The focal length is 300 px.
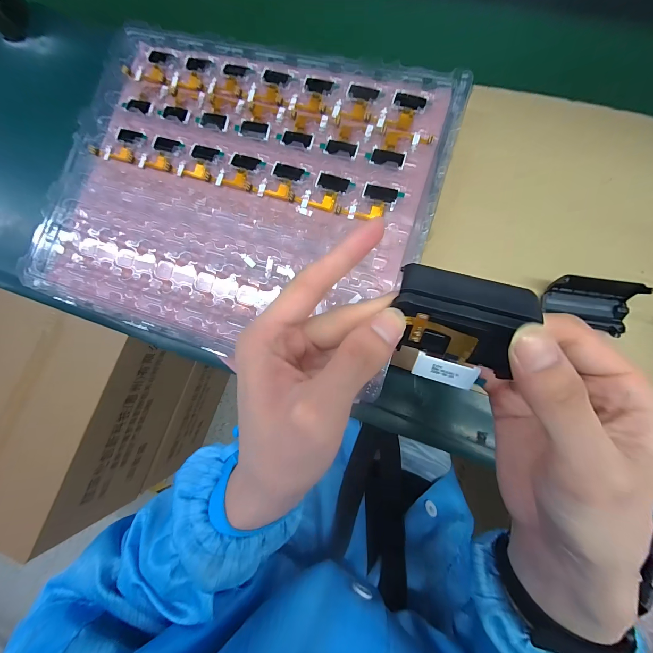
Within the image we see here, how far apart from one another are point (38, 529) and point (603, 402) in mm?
803

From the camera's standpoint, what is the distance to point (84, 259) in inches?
12.06

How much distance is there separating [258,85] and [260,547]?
40.2cm

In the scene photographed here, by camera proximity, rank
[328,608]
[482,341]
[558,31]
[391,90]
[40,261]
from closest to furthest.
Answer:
1. [482,341]
2. [328,608]
3. [391,90]
4. [40,261]
5. [558,31]

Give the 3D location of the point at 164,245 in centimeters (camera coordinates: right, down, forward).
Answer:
(-16.3, -8.1, 29.8)

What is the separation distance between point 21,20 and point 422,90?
0.54 m

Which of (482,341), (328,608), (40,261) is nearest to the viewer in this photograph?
(482,341)

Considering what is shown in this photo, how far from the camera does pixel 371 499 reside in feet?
1.28

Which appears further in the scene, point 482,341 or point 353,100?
point 353,100

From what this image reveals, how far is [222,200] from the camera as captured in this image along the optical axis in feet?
0.97

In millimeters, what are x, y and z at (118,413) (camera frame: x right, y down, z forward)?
(-428, 180, 609)

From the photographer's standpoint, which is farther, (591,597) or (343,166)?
(343,166)

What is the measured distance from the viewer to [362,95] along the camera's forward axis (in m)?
0.29

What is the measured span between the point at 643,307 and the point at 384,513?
355 mm

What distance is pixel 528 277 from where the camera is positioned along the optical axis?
1.012ft

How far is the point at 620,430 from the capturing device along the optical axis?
0.13 m

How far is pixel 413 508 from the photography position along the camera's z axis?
1.375 feet

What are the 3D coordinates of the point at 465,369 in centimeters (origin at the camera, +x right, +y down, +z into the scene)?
(7.2, 2.2, 15.3)

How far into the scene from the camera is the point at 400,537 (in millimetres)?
369

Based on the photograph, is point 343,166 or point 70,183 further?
point 70,183

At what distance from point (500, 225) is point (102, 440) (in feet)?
2.52

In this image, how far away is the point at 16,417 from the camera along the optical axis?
1.861 ft

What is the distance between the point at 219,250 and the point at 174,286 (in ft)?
0.19
